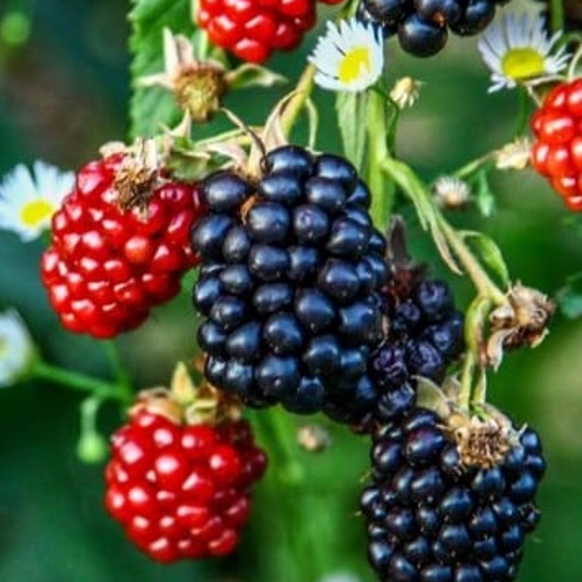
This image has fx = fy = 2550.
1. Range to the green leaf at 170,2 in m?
Roughly 0.244m.
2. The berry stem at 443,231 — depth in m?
Roughly 0.231m.
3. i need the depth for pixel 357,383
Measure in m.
Roughly 0.220m.
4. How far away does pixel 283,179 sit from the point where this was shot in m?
Roughly 0.220m.
